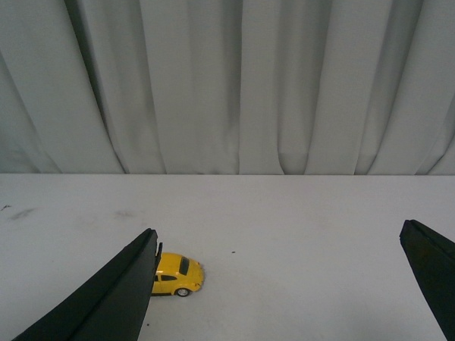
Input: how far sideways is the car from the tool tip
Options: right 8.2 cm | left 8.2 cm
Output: left 8.2 cm
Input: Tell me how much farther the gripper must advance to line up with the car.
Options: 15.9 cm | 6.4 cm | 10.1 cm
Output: 15.9 cm
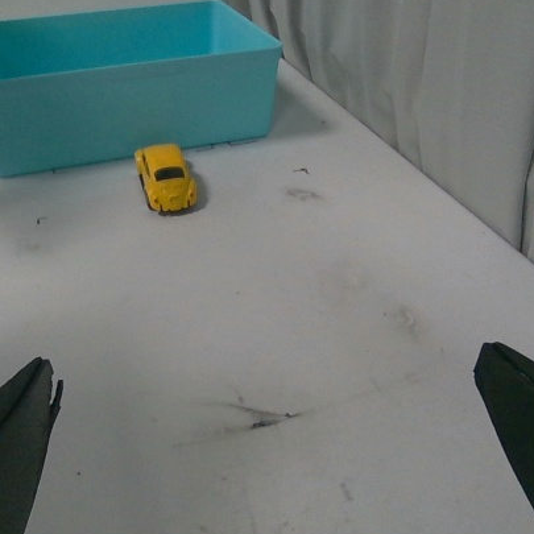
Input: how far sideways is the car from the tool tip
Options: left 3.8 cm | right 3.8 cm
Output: left 3.8 cm
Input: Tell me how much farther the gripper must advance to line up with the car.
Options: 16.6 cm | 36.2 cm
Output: 36.2 cm
